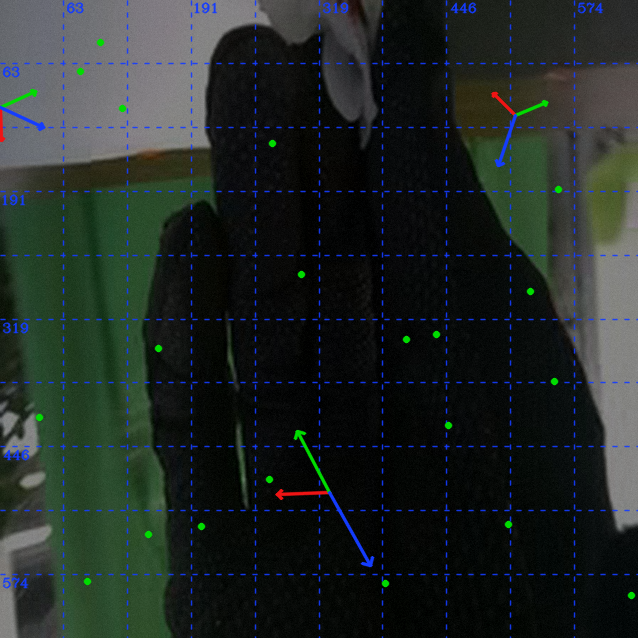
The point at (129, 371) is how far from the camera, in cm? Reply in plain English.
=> The point at (129, 371) sits about 107.8 centimetres away.
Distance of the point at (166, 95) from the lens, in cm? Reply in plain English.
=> It's 25.6 centimetres away.
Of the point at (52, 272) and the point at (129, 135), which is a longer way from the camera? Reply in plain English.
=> My answer is the point at (52, 272).
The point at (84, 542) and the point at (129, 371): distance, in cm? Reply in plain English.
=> The distance is about 33.9 centimetres.
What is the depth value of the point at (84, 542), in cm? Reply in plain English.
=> 104.1 centimetres from the camera.
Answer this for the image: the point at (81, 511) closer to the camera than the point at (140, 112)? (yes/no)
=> no
